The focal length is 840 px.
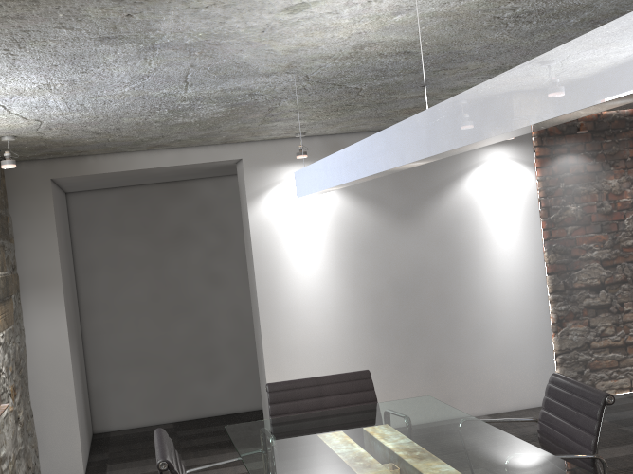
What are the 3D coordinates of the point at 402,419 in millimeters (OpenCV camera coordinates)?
(335, 717, 3289)

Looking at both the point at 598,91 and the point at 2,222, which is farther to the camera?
the point at 2,222

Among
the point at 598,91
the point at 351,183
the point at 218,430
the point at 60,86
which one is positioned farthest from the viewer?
the point at 218,430

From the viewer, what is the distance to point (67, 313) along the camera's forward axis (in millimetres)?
5701

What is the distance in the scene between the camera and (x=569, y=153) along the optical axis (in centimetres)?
581

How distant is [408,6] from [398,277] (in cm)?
356

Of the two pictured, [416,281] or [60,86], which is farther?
[416,281]

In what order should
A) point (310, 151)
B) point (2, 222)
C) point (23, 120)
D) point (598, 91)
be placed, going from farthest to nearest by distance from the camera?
point (310, 151), point (2, 222), point (23, 120), point (598, 91)

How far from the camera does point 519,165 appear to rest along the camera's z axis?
6281 millimetres

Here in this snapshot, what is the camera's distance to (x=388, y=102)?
4.72 meters

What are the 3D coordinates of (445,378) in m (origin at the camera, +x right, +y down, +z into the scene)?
(0.94, 1.04, 6.13)

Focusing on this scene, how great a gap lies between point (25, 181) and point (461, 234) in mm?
3078

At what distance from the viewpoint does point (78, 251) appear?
22.6 feet

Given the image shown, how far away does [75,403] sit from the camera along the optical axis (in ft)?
18.2

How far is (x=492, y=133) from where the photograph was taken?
167 cm

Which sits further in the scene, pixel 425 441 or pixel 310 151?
pixel 310 151

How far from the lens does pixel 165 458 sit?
8.38 ft

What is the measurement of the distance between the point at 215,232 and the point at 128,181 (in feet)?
3.15

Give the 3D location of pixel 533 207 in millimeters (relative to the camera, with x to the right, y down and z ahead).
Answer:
(1615, -217, 6301)

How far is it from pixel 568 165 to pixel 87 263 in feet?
12.6

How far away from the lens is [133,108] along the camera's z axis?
3.97 metres

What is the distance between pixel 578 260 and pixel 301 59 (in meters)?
3.29

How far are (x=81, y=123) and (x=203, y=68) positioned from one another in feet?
4.12
